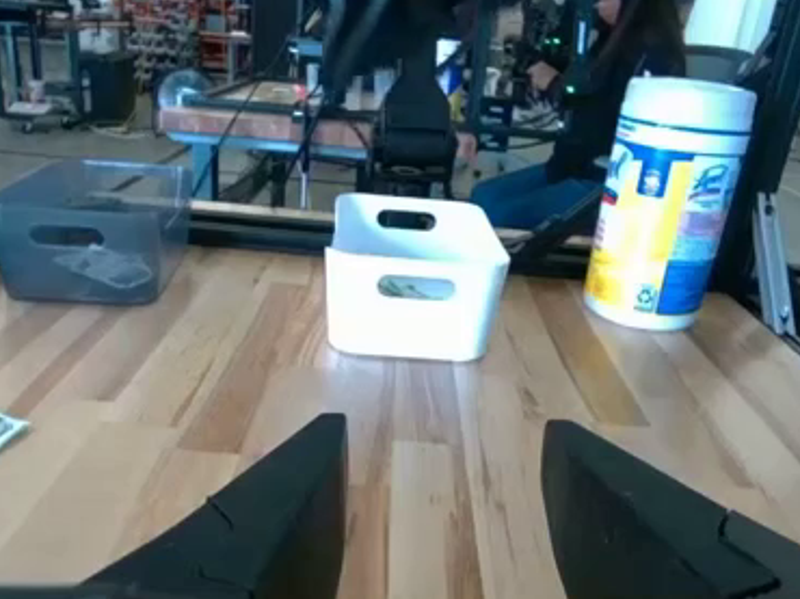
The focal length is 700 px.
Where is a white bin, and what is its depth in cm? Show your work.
Location: (403, 293)
Edge pixels: (327, 271), (502, 286)
Size in pixels = sqrt((502 - 327)^2 + (286 - 271)^2) = 176 px
Actual size: about 12.9 cm
Distance = focal length * actual size / size in pixels = 700 * 12.9 / 176 = 51.3 cm
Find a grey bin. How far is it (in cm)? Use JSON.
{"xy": [91, 217], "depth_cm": 53.9}
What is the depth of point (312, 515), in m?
0.07
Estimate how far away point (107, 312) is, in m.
0.58
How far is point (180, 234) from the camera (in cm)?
68.8
